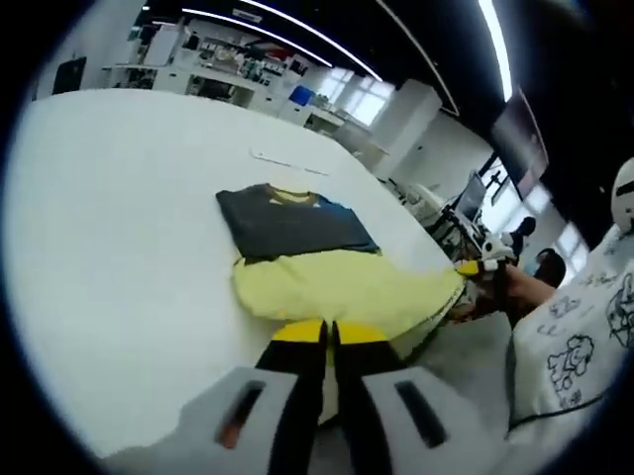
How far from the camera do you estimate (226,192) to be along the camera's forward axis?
356mm

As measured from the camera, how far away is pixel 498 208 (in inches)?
137.00

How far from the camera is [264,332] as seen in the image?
22.1cm

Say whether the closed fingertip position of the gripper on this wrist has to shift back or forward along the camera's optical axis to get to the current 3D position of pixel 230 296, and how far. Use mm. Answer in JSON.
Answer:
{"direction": "forward", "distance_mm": 106}

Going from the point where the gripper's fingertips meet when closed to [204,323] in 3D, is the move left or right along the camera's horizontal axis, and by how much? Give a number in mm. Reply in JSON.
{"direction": "left", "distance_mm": 132}

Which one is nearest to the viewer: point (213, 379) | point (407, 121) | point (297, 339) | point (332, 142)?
point (297, 339)

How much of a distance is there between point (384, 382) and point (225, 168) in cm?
48.4

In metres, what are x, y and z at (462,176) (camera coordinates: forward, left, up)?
(4.106, -3.234, 1.329)

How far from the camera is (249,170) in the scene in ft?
1.543

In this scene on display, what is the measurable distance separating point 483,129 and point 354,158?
4.838m

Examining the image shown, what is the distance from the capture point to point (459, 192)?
13.709ft

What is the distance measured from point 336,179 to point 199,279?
0.610 m

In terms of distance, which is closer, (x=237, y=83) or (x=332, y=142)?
(x=332, y=142)

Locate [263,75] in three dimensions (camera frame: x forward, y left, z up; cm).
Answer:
(491.8, 196.6, 485.4)

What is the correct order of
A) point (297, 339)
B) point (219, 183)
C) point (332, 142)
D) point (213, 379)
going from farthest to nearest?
point (332, 142) → point (219, 183) → point (213, 379) → point (297, 339)

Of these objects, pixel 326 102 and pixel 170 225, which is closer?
pixel 170 225

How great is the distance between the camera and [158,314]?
0.158 metres

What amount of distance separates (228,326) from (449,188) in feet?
17.394

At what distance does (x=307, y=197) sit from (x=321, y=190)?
0.346ft

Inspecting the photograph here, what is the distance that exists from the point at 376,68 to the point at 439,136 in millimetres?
2718

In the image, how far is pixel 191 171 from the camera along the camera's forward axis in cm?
35.1

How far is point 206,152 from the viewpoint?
1.398ft

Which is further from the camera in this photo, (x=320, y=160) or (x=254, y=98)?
(x=254, y=98)

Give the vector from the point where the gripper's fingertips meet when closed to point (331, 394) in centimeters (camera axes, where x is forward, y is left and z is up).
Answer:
(7.1, -0.8, -14.3)

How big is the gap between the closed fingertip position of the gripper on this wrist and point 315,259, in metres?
0.212

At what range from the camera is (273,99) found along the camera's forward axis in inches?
81.09

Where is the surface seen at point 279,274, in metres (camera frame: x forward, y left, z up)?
(0.280, 0.064, -0.058)
